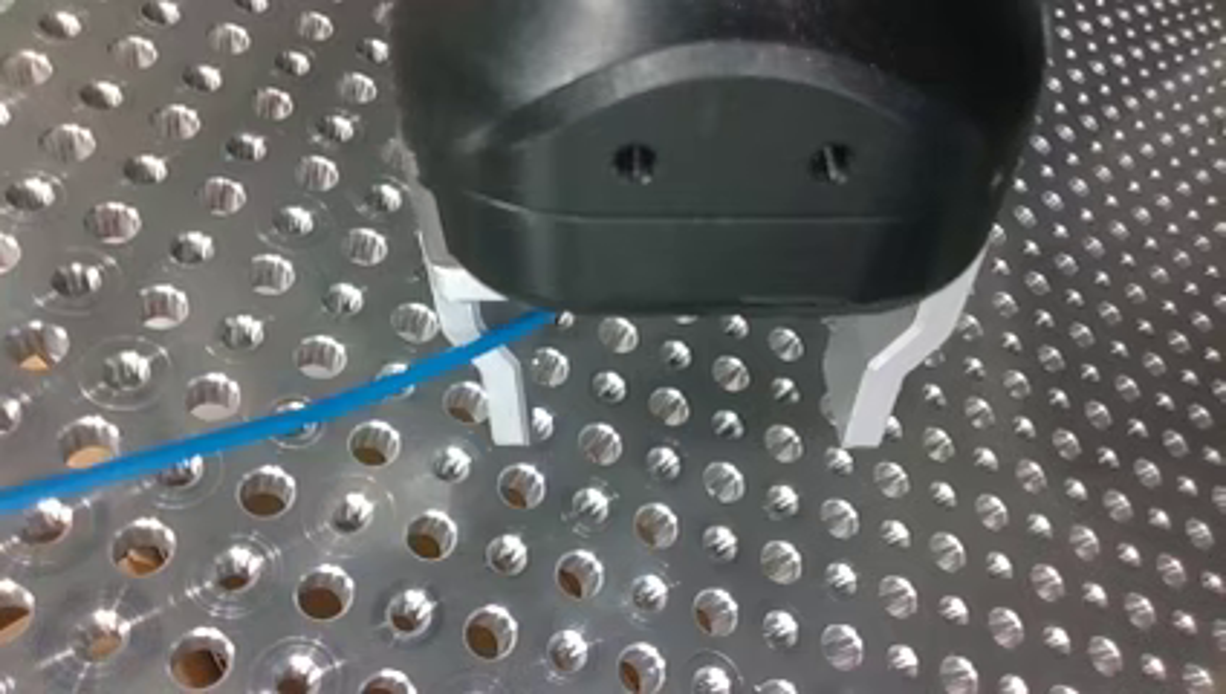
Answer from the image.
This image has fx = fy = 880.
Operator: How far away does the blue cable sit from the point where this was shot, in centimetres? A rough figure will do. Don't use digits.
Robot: Fourteen centimetres
